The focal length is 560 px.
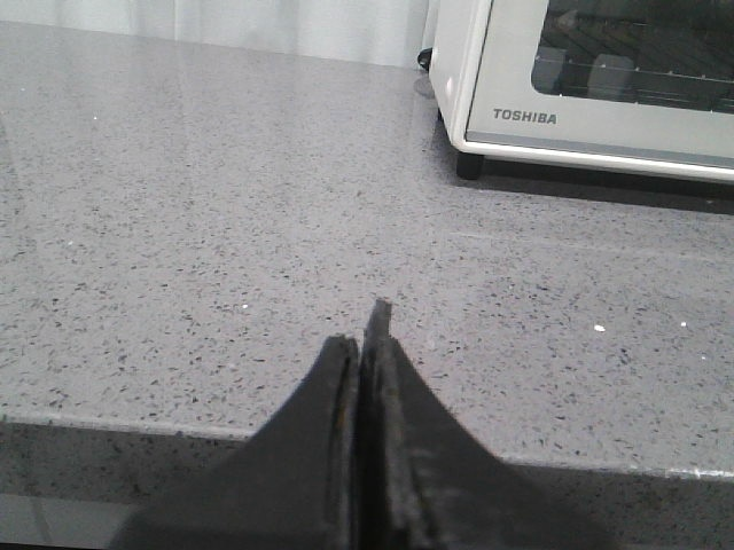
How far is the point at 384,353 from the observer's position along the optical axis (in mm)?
108

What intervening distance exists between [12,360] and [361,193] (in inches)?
8.56

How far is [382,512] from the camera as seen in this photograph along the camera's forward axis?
0.244ft

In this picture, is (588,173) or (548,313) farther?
(588,173)

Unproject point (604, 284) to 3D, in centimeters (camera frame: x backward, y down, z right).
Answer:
(-29.2, 1.8, 12.2)

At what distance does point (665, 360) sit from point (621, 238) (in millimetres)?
117

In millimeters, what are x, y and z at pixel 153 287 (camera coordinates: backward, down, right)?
(-250, 17, -95)

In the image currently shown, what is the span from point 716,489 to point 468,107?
254 mm

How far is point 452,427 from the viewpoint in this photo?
8.3cm

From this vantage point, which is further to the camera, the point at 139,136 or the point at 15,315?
the point at 139,136

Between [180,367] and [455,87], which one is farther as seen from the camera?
[455,87]

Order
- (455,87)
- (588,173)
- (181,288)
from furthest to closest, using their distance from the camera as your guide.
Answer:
(588,173) > (455,87) > (181,288)

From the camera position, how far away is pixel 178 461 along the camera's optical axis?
0.186 m

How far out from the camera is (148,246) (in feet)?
0.917

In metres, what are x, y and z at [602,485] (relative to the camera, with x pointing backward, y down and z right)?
(-0.189, 0.078, 0.078)

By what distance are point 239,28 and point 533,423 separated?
0.662 meters

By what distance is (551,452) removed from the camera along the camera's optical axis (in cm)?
19.1

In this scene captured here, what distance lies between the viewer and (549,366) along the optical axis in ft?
0.753

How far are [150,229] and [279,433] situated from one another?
242 mm

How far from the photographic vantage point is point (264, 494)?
62 mm

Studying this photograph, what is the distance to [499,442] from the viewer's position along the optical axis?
0.630 feet

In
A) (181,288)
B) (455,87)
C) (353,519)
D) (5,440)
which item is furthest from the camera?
(455,87)
